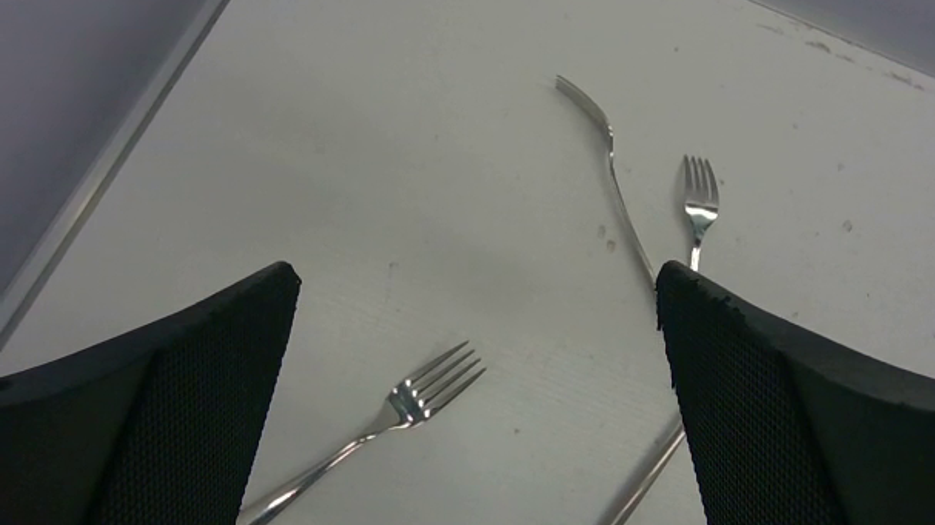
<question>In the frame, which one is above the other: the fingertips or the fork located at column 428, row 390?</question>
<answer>the fingertips</answer>
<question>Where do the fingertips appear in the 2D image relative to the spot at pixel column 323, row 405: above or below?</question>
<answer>above</answer>
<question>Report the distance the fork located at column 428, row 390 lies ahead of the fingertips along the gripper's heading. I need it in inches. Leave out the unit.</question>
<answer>2.9</answer>
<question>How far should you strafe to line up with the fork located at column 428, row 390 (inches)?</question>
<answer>1.3 left</answer>
